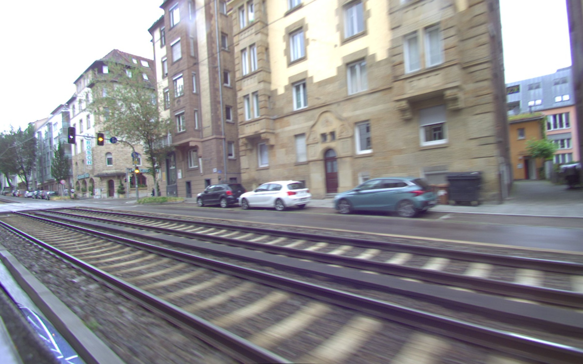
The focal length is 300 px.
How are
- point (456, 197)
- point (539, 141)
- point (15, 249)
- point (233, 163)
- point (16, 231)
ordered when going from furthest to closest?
point (539, 141) > point (233, 163) > point (16, 231) > point (456, 197) > point (15, 249)

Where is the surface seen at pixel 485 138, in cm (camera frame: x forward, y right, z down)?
(1298, 850, -176)

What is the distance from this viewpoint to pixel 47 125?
79216 mm

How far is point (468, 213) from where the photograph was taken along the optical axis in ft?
38.5

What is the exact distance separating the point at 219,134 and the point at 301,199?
14.3 metres

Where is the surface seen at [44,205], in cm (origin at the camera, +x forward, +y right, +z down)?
(5473, -4381, 435)

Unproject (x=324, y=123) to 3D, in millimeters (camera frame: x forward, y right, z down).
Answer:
(18436, 2279, -3435)

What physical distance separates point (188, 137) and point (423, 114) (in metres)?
19.7

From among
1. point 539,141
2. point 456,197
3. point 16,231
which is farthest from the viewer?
point 539,141

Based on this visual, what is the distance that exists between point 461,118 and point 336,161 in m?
6.95

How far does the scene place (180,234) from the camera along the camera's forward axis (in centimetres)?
1143

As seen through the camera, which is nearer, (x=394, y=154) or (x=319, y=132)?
(x=394, y=154)

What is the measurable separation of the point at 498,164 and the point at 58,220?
24.2m

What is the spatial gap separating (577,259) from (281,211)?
10.8m

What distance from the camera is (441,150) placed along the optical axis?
14152mm

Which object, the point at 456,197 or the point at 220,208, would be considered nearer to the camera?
the point at 456,197

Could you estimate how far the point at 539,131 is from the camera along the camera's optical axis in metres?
29.5

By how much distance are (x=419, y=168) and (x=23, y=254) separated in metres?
15.6

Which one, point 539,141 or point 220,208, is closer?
point 220,208

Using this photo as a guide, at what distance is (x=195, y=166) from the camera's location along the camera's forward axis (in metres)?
29.7

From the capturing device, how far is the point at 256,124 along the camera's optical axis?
21.2 meters

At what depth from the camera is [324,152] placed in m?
18.4

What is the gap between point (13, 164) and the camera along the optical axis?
6255 cm
